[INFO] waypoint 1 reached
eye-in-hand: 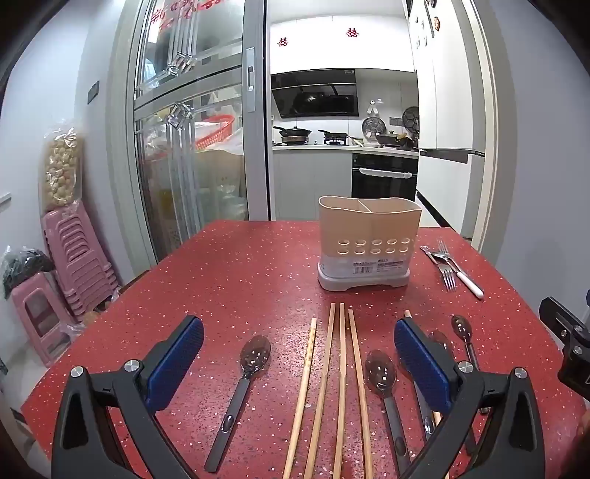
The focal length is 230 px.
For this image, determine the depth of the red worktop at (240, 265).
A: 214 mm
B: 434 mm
B: 434 mm
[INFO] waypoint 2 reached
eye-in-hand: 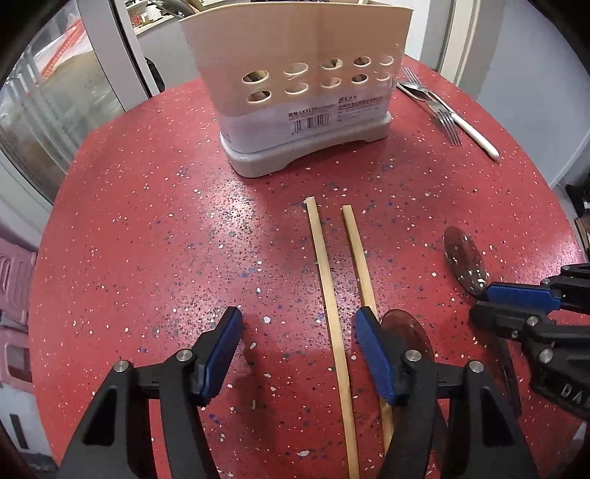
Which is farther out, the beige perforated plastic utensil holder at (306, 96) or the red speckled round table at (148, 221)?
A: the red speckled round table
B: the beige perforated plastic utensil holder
A: the red speckled round table
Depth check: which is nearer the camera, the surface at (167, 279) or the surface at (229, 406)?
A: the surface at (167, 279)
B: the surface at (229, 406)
B: the surface at (229, 406)
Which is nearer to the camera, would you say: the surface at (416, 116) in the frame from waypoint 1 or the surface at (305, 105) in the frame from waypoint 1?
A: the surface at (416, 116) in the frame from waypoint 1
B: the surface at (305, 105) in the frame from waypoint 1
A: the surface at (416, 116) in the frame from waypoint 1
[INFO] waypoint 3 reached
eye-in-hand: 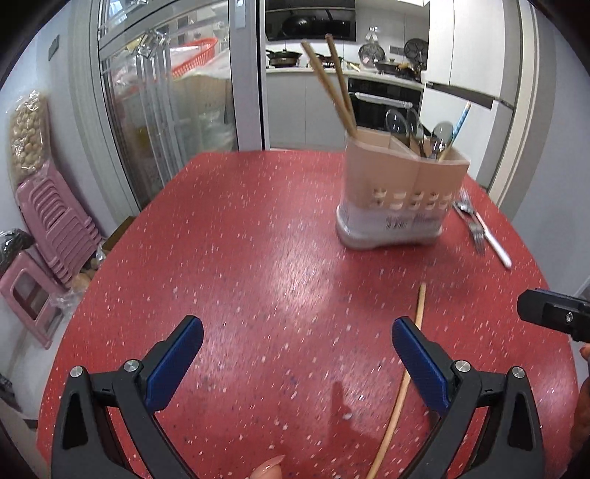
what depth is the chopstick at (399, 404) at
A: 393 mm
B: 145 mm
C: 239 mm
B: 145 mm
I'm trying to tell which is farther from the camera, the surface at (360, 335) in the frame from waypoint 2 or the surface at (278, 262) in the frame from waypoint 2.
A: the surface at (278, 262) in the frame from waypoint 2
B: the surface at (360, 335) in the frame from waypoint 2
A: the surface at (278, 262) in the frame from waypoint 2
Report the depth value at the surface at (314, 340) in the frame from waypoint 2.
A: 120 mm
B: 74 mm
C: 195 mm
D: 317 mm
A: 120 mm
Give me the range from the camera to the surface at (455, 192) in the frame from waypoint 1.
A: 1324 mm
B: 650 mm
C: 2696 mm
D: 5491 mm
B: 650 mm
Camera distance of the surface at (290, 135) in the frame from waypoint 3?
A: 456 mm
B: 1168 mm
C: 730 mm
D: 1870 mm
D: 1870 mm
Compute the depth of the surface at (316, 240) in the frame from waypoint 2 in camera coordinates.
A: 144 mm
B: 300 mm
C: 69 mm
A: 144 mm
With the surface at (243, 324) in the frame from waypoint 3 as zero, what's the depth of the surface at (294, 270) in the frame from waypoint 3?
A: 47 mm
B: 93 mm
A: 47 mm
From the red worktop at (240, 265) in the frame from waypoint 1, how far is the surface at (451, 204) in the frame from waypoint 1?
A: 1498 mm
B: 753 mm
B: 753 mm
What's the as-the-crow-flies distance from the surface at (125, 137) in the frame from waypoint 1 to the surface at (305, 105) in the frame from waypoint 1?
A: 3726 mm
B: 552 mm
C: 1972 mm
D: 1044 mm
C: 1972 mm
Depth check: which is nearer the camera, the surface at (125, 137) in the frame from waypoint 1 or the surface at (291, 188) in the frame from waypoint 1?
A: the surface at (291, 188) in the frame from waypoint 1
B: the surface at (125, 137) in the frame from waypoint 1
B: the surface at (125, 137) in the frame from waypoint 1
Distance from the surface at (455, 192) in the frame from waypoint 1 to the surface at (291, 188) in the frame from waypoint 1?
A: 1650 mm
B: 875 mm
A: 1650 mm
